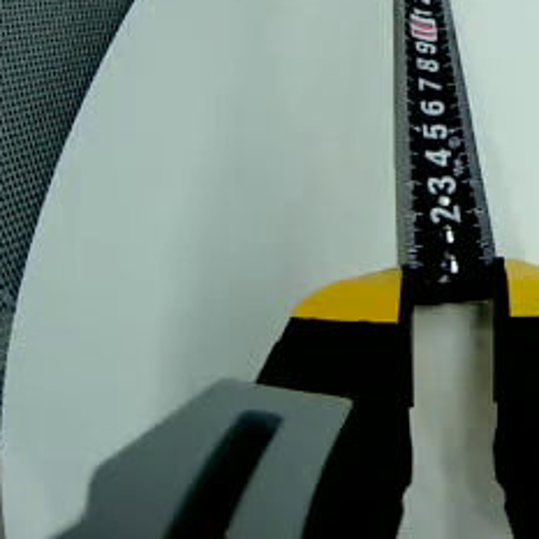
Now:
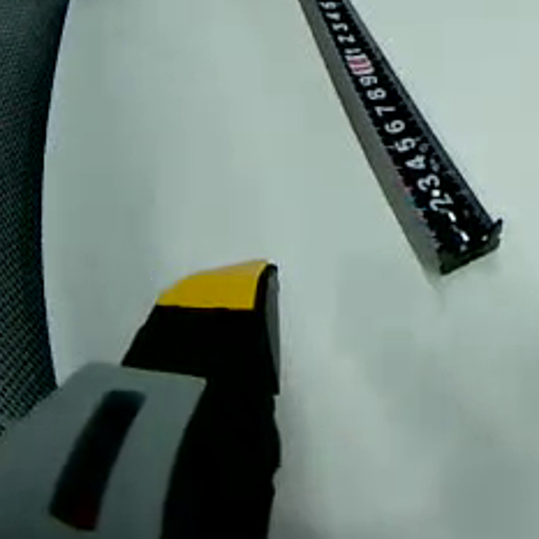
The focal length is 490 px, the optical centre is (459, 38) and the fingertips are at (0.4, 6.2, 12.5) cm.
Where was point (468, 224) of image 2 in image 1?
[466, 252]
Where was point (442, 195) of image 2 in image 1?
[451, 206]
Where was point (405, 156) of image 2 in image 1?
[429, 144]
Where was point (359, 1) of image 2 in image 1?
out of view
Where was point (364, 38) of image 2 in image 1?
[441, 2]
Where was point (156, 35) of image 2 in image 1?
out of view
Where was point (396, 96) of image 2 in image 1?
[449, 74]
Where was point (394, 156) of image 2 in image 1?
[415, 140]
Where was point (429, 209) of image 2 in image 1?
[426, 217]
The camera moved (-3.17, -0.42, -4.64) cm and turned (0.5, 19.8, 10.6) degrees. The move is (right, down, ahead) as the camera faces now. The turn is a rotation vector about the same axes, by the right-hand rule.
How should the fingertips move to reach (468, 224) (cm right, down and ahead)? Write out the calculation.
Match in image 1: (466, 252)
Lens distortion: large, but it has little effect on this depth
Without the rotation = (466, 252) rotated by (-0.5, -19.8, -10.6) degrees = (334, 277)
Shift in x = 334 - 468 = -134 px
Pixels from centre = 334 - 459 = -125 px
Depth = (focal length · move right - pixels from centre · move ahead) / shift = (490 · (-3.17) - (-125) · (-4.64)) / (-134) = (-1553.3 - 580) / (-134) = -2133.3 / (-134) = 15.9 cm
Right of the camera ≈ 0.3 cm
Down from the camera ≈ 6.3 cm
From the fingertips = (right, down, depth) - fingertips = (0.3, 6.3, 15.9) - (0.4, 6.2, 12.5) = (-0.1, 0.1, 3.4) cm
Is that point where the fingertips would close? no
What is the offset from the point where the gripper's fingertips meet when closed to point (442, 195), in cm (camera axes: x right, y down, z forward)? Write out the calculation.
Match in image 1: (451, 206)
Lens distortion: small
Without the rotation = (451, 206) rotated by (-0.5, -19.8, -10.6) degrees = (309, 235)
Shift in x = 309 - 442 = -133 px
Pixels from centre = 309 - 459 = -150 px
Depth = (focal length · move right - pixels from centre · move ahead) / shift = (490 · (-3.17) - (-150) · (-4.64)) / (-133) = (-1553.3 - 696) / (-133) = -2249.3 / (-133) = 16.9 cm
Right of the camera ≈ -0.6 cm
Down from the camera ≈ 5.6 cm
From the fingertips = (right, down, depth) - fingertips = (-0.6, 5.6, 16.9) - (0.4, 6.2, 12.5) = (-1.0, -0.6, 4.4) cm
Is that point where the fingertips would close? no
